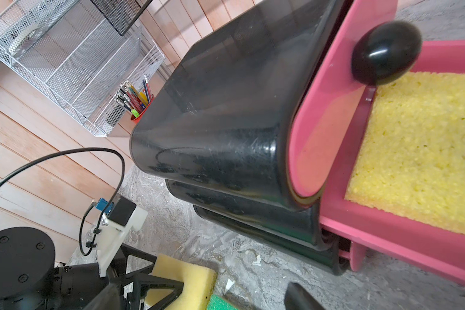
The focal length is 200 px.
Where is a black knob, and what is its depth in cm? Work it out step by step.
Pixel: (387, 49)
Endpoints: (373, 28), (398, 77)
Apparent size = √((398 − 373)² + (77 − 28)²) = 55 px
Actual size ≈ 2.9 cm
Depth = focal length × actual size ÷ apparent size = 200 × 2.9 ÷ 55 = 10.5 cm
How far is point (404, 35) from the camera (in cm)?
10.7
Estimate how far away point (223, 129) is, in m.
0.122
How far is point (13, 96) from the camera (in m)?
0.552
